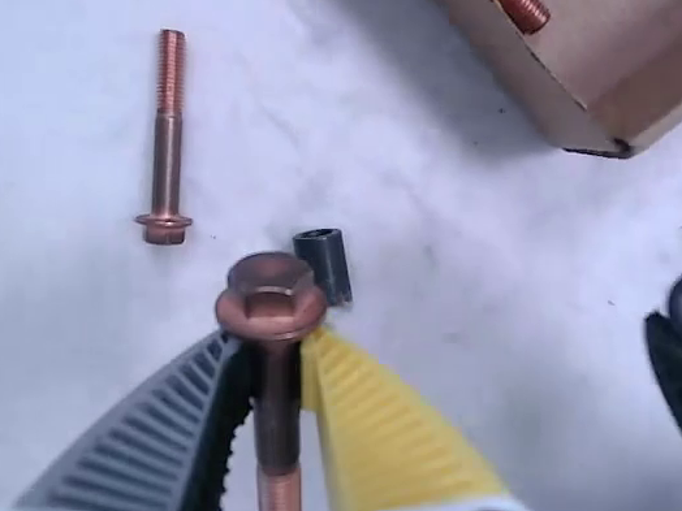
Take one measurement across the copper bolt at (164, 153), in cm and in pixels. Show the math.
True span ≈ 7.3 cm
Opposite edges: (164, 30), (164, 243)
Span in the image = 243 - 30 = 213 px
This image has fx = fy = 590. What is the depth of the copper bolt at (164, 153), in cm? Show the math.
Depth = focal length · true span / span in the image = 590 · 7.3 / 213 = 20.2 cm
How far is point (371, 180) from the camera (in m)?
0.212
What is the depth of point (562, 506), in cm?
23.0
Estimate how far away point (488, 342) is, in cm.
22.2
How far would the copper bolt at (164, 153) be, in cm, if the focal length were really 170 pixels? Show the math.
Depth = focal length · true span / span in the image = 170 · 7.3 / 213 = 5.8 cm
